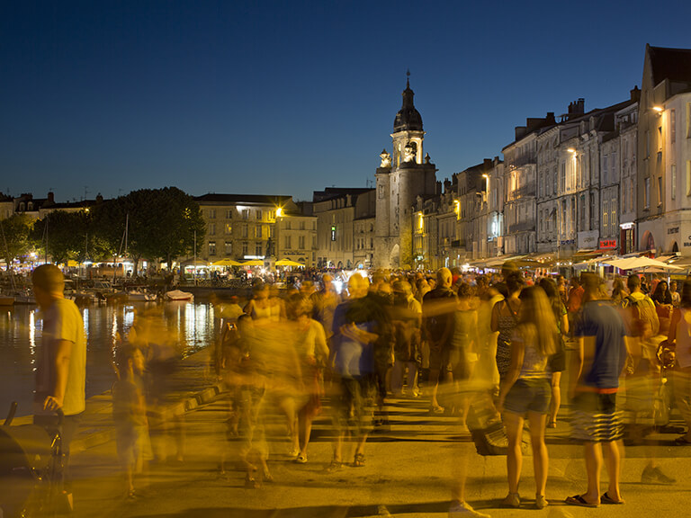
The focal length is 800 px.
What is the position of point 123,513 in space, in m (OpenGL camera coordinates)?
(-1.80, -2.07, -6.49)

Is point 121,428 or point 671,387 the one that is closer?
point 121,428

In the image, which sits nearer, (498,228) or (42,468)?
(42,468)

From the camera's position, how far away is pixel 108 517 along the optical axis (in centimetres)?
638

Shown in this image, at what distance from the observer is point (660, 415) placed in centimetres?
1013

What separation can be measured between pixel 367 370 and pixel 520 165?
57117 millimetres

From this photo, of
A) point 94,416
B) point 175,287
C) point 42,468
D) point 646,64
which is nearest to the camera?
point 42,468

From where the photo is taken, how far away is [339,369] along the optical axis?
26.4 ft

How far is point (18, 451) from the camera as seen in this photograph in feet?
16.5

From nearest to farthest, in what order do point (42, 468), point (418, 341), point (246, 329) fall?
point (42, 468) → point (246, 329) → point (418, 341)

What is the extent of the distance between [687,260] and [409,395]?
61.5 feet

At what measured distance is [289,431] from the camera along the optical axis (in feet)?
29.3

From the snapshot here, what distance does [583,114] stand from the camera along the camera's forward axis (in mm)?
58125

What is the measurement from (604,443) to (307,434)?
3067 mm

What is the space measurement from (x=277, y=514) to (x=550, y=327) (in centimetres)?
266

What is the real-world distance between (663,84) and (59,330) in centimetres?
3740

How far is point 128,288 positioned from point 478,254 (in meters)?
33.7

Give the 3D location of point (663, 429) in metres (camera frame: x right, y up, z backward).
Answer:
(4.08, -2.18, -10.26)

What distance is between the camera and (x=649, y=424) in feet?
32.5

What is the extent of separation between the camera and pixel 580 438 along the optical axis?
664 cm

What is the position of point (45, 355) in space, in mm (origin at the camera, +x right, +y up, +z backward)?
(-2126, -685, -5672)

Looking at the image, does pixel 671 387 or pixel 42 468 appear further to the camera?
pixel 671 387

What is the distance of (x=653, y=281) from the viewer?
2773 centimetres
